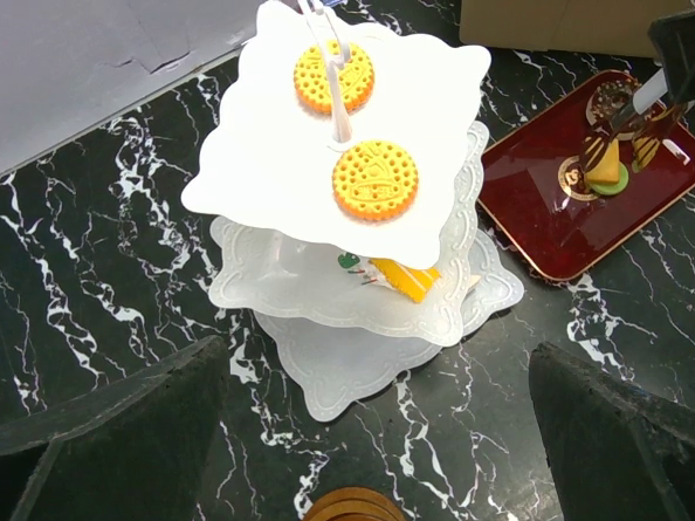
With respect to the gripper tips, the lateral displacement of the red tray at 530,223 is 160 millimetres to the right.
Distance from the claw tips to the white three-tier stand at 261,163 is estimated at 177 millimetres.
The remaining forward travel before the fingers are even with the red tray at 530,223 is 321 millimetres.
